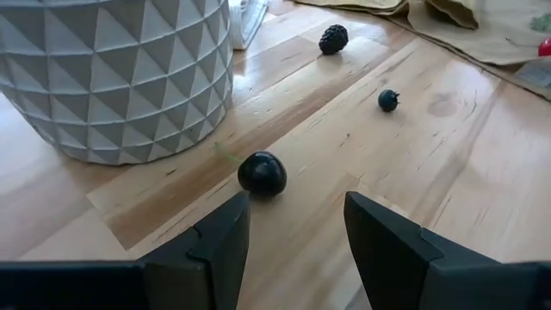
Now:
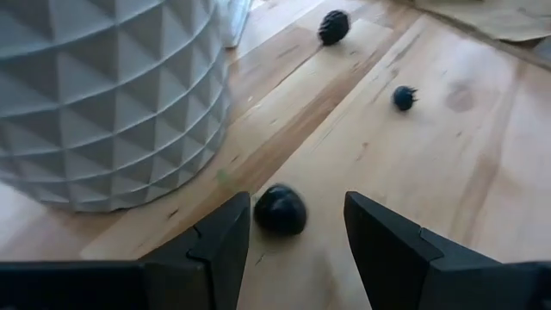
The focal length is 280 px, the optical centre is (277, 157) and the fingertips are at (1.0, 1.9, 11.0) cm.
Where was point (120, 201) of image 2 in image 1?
[126, 155]
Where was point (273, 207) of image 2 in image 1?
[256, 168]
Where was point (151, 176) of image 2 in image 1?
[156, 134]
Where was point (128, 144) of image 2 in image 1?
[141, 97]
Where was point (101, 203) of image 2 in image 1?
[110, 154]
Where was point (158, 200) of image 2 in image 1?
[159, 160]
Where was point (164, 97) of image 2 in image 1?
[175, 62]
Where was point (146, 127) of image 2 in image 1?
[158, 86]
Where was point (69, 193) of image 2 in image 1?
[86, 139]
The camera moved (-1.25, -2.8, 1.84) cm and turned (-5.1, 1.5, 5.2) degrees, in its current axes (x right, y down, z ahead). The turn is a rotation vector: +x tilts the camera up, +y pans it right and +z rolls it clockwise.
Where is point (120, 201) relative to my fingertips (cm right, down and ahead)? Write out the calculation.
Same point in image 1: (126, 155)
Lens distortion: small
Without the rotation = (126, 155) rotated by (5.1, -1.5, -5.2) degrees = (115, 144)
Shift in y = 144 - 201 = -57 px
Pixels from centre = 144 - 157 = -13 px
Depth = (focal length * move down - pixels from centre * move ahead) / shift = (280 * (-2.8) - (-13) * 1.84) / (-57) = (-784 - (-23.92)) / (-57) = -760.08 / (-57) = 13.3 cm
Right of the camera = (x - centre x) * depth / focal length = (120 - 277) * 13.3 / 280 = -7.5 cm
Down from the camera = (y - centre y) * depth / focal length = (201 - 157) * 13.3 / 280 = 2.1 cm
Offset = (right, down, depth) - fingertips = (-7.5, 2.1, 13.3) - (1.0, 1.9, 11.0) = (-8.5, 0.2, 2.3) cm
Between the fingers? no
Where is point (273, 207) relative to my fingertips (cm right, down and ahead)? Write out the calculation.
Same point in image 1: (256, 168)
Lens distortion: small
Without the rotation = (256, 168) rotated by (5.1, -1.5, -5.2) degrees = (249, 145)
Shift in y = 145 - 207 = -62 px
Pixels from centre = 145 - 157 = -12 px
Depth = (focal length * move down - pixels from centre * move ahead) / shift = (280 * (-2.8) - (-12) * 1.84) / (-62) = (-784 - (-22.08)) / (-62) = -761.92 / (-62) = 12.3 cm
Right of the camera = (x - centre x) * depth / focal length = (273 - 277) * 12.3 / 280 = -0.2 cm
Down from the camera = (y - centre y) * depth / focal length = (207 - 157) * 12.3 / 280 = 2.2 cm
Offset = (right, down, depth) - fingertips = (-0.2, 2.2, 12.3) - (1.0, 1.9, 11.0) = (-1.2, 0.3, 1.3) cm
Between the fingers? maybe
